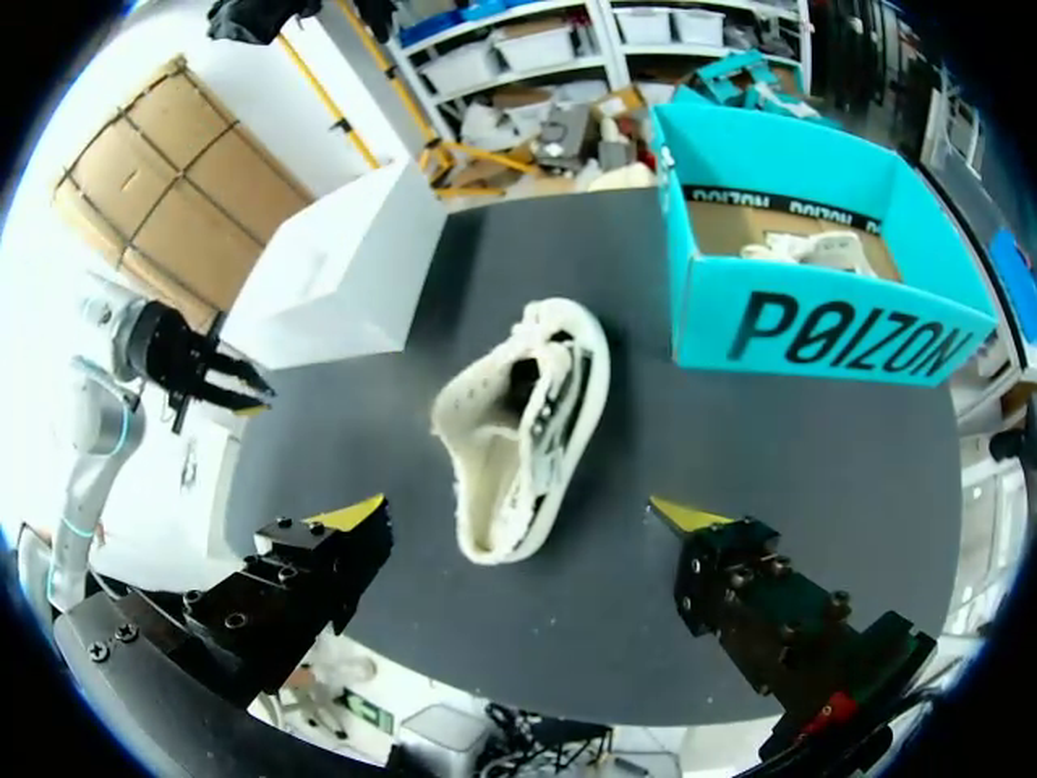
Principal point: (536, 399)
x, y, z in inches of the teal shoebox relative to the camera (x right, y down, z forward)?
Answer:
(8.6, -2.2, 7.2)
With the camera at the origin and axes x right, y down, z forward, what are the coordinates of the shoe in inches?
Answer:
(0.2, 0.9, 9.5)
